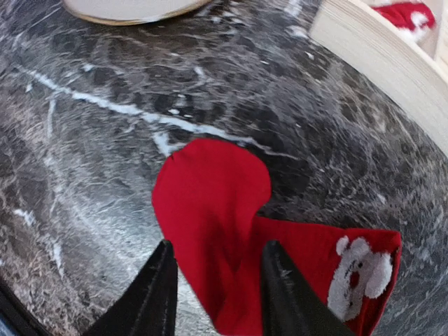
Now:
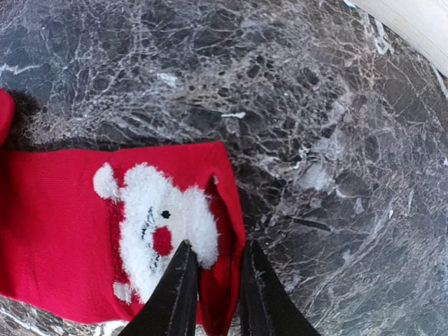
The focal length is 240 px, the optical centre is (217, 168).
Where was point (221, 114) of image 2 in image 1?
[399, 221]
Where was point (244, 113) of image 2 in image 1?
[407, 222]
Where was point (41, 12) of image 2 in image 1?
[293, 108]
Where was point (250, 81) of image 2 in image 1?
[412, 206]
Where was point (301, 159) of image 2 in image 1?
[421, 244]
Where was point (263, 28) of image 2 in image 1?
[419, 177]
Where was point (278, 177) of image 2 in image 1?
[412, 253]
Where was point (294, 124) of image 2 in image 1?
[422, 228]
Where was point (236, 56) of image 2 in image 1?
[408, 191]
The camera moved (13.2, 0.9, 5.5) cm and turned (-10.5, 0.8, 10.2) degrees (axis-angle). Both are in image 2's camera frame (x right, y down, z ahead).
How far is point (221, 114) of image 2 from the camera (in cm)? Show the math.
In image 1: (399, 221)
Lens distortion: too large to triangulate
Depth by eye ≈ 8.8 cm
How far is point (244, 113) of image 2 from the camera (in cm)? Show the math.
In image 1: (407, 222)
Lens distortion: too large to triangulate
Depth by eye ≈ 8.7 cm
